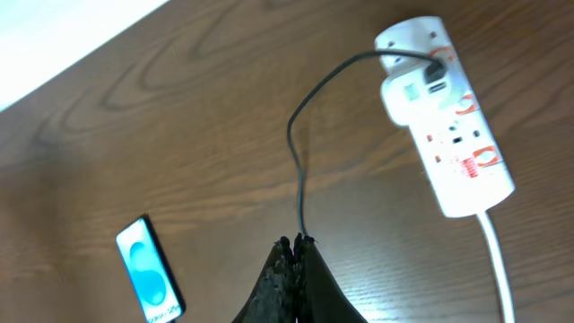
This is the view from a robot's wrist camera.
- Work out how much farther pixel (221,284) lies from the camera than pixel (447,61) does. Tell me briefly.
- Roughly 11.1 cm farther from the camera.
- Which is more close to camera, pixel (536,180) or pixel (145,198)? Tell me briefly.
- It's pixel (536,180).
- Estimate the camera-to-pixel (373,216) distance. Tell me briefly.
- Pixel (373,216) sits about 33.4 cm away.
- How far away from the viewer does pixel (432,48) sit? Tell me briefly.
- The camera is 29.4 cm from pixel (432,48).
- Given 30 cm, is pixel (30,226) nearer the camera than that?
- No.
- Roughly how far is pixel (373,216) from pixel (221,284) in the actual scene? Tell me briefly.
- roughly 23.0 cm
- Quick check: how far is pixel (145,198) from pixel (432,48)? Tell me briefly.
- It's about 44.1 cm.
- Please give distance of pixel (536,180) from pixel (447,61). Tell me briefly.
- Roughly 14.5 cm in a straight line.
